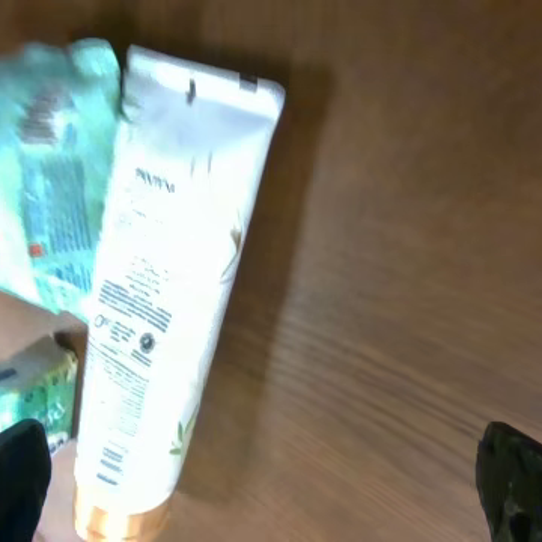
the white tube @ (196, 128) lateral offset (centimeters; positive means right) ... -2.2
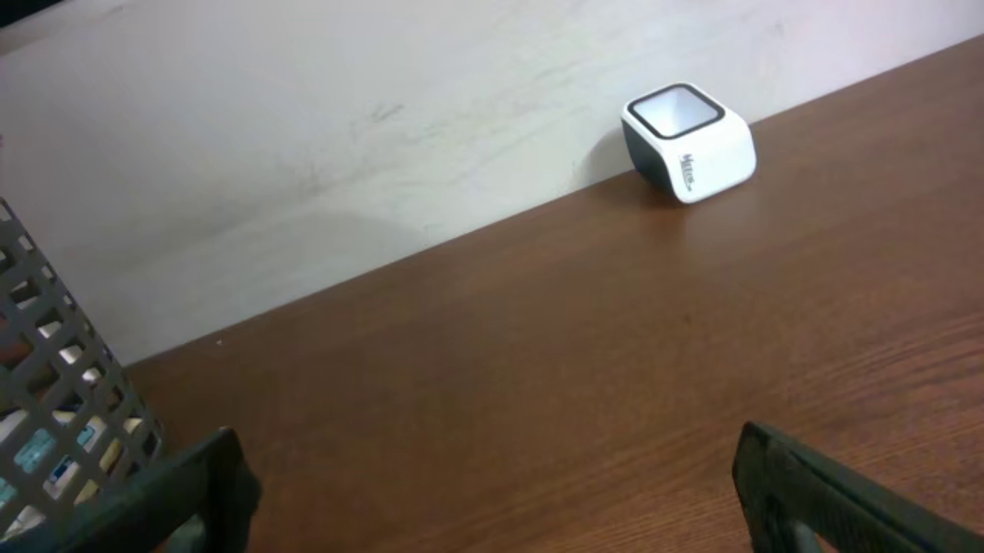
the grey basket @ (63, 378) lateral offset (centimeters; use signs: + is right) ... -28.5
